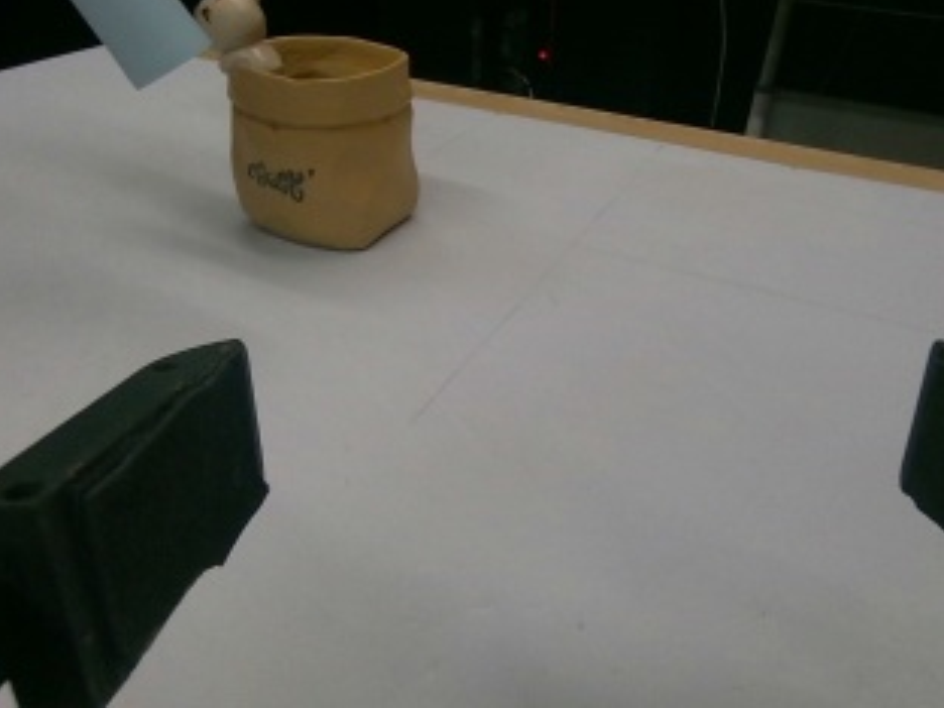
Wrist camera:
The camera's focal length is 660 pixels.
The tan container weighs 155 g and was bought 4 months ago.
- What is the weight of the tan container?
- 155 g
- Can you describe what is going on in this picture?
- A tan, sack-shaped container with dark lettering on its front stands on a white tabletop, with a small round wooden-looking item and a pale blue flat piece near its rim. Two dark gripper fingers reach in from the left and right edges. Beyond the table the background is mostly black, with a small red light.
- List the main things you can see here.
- Tan container, pale blue flat piece, round wooden-looking item, gripper fingers, white table
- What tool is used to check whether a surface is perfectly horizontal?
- A spirit level
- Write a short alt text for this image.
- A robot gripper's view of a tan sack-shaped container on a white table.
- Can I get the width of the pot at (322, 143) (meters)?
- ~0.078 m
